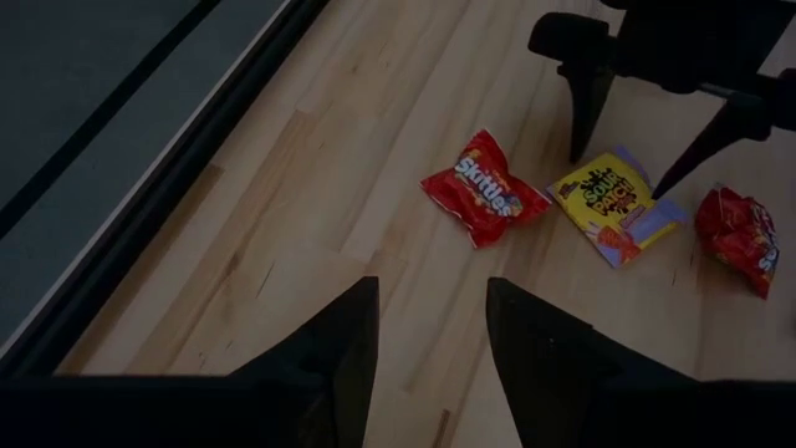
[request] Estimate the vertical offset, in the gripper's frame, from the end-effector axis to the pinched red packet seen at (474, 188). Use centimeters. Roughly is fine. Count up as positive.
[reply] -2
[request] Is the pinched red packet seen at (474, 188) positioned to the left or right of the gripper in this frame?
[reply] right
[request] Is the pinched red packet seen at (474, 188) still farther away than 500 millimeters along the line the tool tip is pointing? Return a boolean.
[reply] False
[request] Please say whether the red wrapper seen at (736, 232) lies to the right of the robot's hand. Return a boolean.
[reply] True
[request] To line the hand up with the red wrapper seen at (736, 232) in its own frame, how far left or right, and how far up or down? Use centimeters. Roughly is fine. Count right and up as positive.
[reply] [23, -5]
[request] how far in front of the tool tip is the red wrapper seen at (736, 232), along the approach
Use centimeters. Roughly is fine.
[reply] 17
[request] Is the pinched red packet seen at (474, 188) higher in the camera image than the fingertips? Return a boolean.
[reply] True
